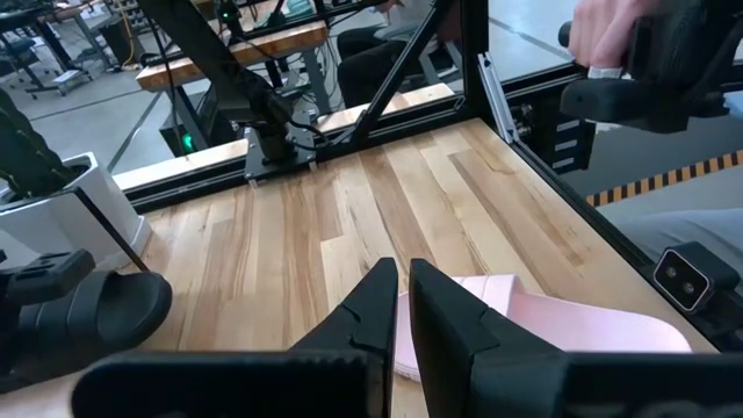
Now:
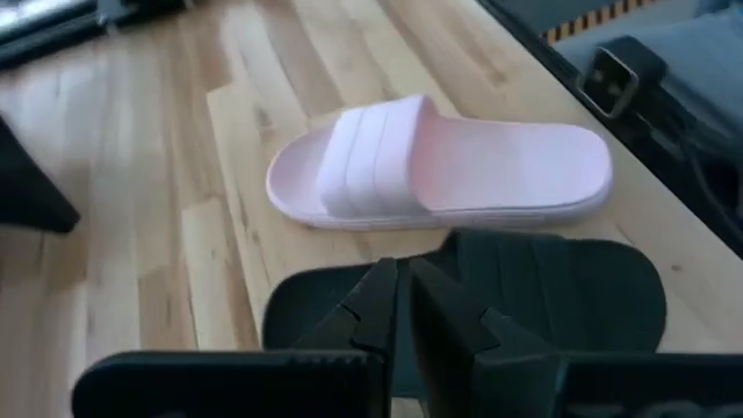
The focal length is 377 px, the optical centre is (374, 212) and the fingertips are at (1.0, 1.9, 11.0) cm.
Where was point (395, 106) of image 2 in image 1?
[491, 279]
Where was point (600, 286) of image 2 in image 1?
out of view
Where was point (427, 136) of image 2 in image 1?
[517, 308]
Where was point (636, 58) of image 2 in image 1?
[707, 264]
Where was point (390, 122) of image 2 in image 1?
[488, 292]
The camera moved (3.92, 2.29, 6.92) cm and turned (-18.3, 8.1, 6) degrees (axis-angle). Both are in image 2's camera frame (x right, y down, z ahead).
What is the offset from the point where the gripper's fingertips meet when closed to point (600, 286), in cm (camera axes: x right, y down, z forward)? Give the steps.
Match in image 1: out of view, so can't triangulate
Depth by eye ≈ 20.7 cm
Right of the camera ≈ 12.6 cm
Down from the camera ≈ 4.1 cm
From the fingertips = (right, down, depth) - fingertips = (12.6, 4.1, 20.7) - (1.0, 1.9, 11.0) = (11.6, 2.2, 9.7) cm
If I closed now, would that point be between the fingertips? no
